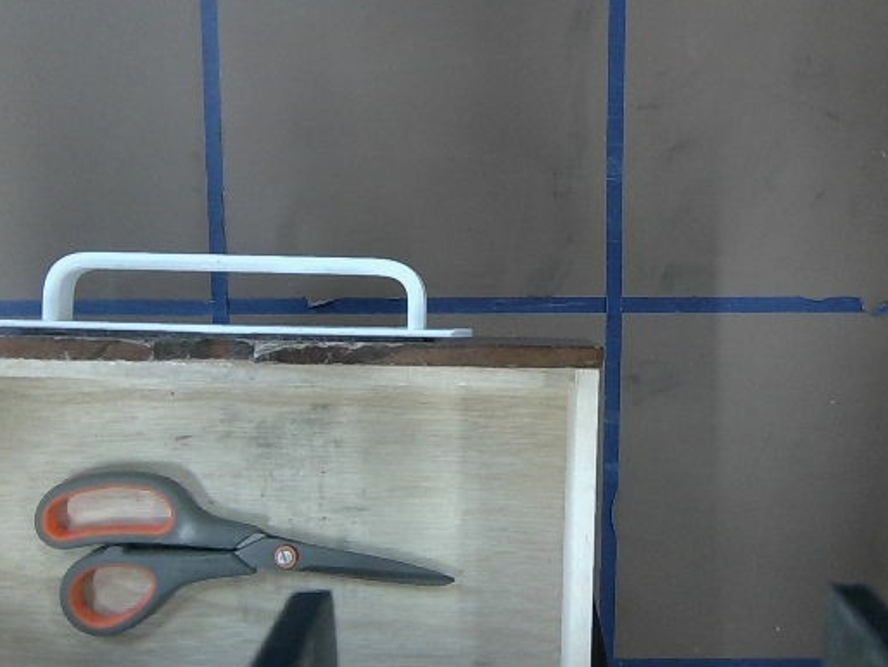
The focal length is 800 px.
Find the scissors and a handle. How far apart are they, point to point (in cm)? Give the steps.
Scissors: at (161, 541), depth ~ 37.7 cm
Handle: at (113, 507), depth ~ 38.1 cm
Gap across the image ~ 2.9 cm
Depth gap = 38.1 - 37.7 = 0.4 cm
Distance = sqrt(gap across the image**2 + depth gap**2) = sqrt(2.9**2 + 0.4**2) = 2.9 cm
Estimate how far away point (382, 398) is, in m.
0.39
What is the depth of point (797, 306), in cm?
49.5
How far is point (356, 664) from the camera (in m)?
0.39
